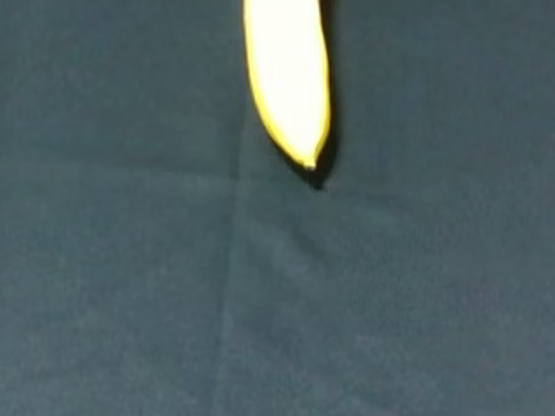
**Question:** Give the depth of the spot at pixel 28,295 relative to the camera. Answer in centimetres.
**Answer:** 39 cm

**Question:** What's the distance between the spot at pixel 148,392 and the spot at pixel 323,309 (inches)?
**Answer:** 3 in

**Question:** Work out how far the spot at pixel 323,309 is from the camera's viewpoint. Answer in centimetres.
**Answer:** 40 cm

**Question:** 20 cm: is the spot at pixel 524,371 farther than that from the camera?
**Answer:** yes

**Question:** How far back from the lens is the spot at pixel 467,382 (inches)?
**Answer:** 15 in

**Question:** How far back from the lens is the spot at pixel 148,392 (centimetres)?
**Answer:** 38 cm

